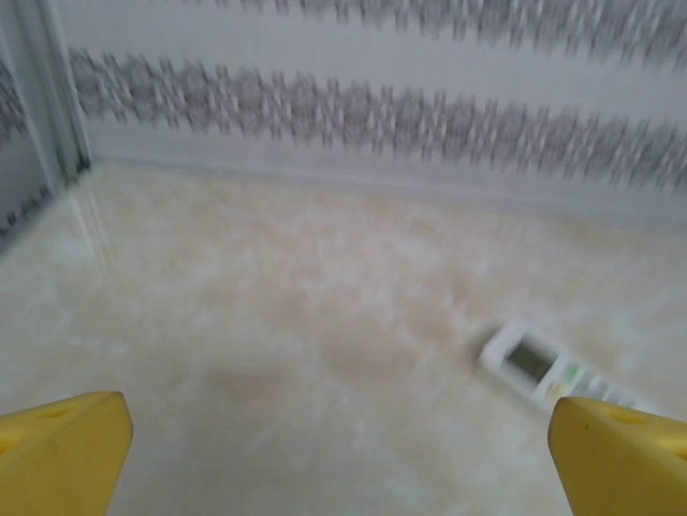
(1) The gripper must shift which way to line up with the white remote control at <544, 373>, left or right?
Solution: Right.
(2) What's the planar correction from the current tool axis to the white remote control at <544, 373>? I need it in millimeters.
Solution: Right: 144 mm, then down: 127 mm.
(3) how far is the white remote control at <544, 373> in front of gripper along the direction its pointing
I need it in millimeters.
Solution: 161 mm.
